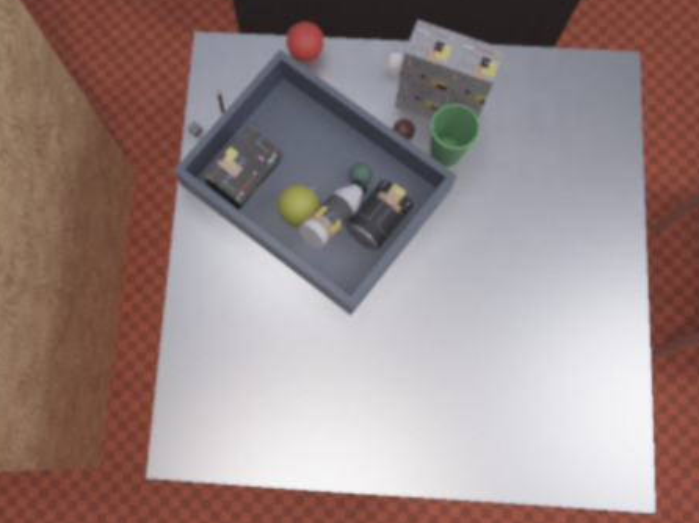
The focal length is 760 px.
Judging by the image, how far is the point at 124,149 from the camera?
2301 millimetres

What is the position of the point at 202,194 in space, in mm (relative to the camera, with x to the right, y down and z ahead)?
(-259, -118, 1340)

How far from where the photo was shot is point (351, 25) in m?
2.104

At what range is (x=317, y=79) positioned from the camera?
139.1cm

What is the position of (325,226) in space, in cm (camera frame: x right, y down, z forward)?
(-4.1, -5.9, 128.9)

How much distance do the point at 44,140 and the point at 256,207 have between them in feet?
1.712

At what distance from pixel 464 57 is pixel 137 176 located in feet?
4.295

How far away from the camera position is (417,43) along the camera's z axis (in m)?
1.273

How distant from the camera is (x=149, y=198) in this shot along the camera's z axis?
2.264 metres

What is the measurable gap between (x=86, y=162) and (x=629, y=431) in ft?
4.418

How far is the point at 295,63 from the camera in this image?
139.8 cm

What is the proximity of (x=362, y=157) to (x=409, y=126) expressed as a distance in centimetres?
10.3

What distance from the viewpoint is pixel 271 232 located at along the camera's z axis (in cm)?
139.0

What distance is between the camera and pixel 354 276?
54.07 inches

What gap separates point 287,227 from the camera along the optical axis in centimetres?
139.3

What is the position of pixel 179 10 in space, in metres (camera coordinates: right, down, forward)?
(-0.540, -0.798, 2.426)
